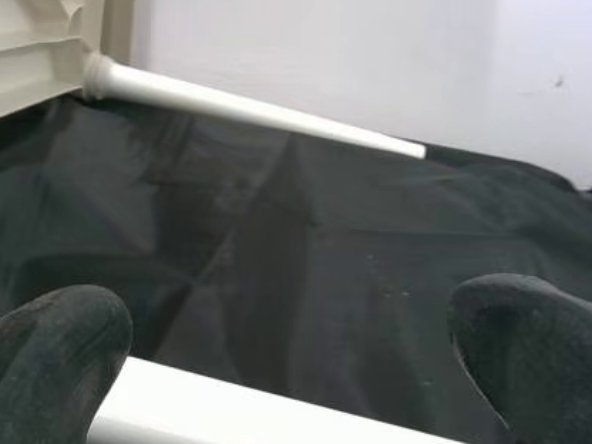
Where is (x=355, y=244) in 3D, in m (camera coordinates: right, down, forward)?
(0.035, 0.013, 0.356)

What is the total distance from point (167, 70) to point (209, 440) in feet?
2.134

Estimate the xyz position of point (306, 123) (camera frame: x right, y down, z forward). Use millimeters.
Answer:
(10, -107, 629)

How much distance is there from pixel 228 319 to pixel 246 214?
132mm

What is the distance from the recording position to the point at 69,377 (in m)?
0.072

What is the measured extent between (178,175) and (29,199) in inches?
4.77

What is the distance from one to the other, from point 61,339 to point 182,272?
0.201 m

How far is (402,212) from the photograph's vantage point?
1.418 ft

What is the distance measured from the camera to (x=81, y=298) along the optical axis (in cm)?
8.4

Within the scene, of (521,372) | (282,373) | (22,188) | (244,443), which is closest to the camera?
(521,372)

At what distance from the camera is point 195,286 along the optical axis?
26.2cm

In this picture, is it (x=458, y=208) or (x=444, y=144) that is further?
(x=444, y=144)

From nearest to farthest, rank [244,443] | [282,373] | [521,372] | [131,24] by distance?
1. [521,372]
2. [244,443]
3. [282,373]
4. [131,24]

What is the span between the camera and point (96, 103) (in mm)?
601

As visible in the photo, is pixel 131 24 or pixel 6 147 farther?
pixel 131 24

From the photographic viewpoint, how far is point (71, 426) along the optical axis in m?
0.073

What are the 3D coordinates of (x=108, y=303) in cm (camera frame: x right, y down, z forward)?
(-3.0, 1.3, 8.9)

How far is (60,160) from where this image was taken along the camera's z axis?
389mm

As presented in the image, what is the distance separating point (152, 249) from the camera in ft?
0.946

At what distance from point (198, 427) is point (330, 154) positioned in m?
0.422

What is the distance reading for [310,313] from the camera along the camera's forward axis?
0.263 meters

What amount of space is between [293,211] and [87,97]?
33.7cm

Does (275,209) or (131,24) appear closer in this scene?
(275,209)
